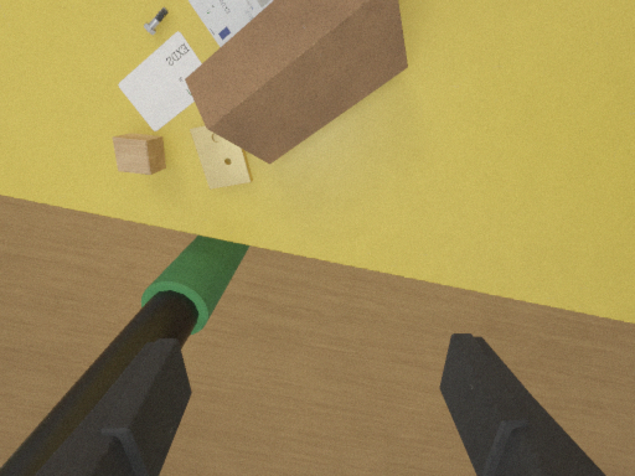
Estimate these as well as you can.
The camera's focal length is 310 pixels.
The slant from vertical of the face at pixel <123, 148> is 90 degrees.
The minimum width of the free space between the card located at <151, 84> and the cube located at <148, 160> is 0.5 centimetres.
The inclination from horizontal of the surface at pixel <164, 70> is 0 degrees.
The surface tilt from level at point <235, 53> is 33 degrees.
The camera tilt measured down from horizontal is 65 degrees.
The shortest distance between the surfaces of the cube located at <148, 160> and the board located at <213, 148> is 3.5 centimetres.
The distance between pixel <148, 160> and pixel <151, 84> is 7.6 centimetres.
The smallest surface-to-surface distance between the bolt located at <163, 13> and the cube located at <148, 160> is 9.2 centimetres.
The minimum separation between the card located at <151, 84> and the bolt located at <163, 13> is 1.0 centimetres.
